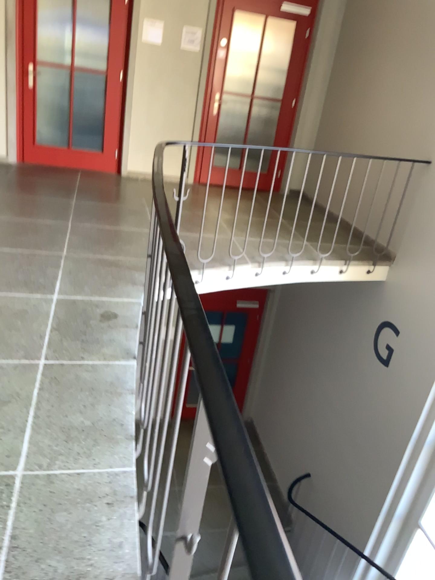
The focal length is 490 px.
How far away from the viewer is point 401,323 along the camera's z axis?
4305 mm

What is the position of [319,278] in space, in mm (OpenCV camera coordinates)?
(879, -84, 4234)

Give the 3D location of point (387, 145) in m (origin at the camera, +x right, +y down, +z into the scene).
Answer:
(1.56, -1.32, 4.50)

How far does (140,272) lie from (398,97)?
291 centimetres

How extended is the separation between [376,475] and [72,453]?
141 inches

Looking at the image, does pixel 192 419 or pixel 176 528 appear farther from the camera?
pixel 176 528

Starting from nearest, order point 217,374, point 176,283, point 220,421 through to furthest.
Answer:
point 220,421 → point 217,374 → point 176,283

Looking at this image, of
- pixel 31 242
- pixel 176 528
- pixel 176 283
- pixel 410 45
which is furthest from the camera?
pixel 410 45

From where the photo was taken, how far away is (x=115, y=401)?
2.09 metres

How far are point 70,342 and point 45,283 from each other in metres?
0.70

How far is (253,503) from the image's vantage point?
592mm

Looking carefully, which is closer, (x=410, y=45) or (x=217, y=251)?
(x=217, y=251)

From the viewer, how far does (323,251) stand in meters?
4.21

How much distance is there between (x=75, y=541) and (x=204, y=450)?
2.95ft

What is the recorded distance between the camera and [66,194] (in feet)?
15.5

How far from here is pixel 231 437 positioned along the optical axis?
63cm

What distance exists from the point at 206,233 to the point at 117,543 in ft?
10.3

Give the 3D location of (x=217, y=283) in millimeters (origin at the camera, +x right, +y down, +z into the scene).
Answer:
(-8, -40, 3793)

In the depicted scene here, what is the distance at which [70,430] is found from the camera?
189 cm

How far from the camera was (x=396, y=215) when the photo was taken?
440cm

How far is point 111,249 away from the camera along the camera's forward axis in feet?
11.9

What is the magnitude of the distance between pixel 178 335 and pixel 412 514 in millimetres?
4079

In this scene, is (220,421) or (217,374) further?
(217,374)
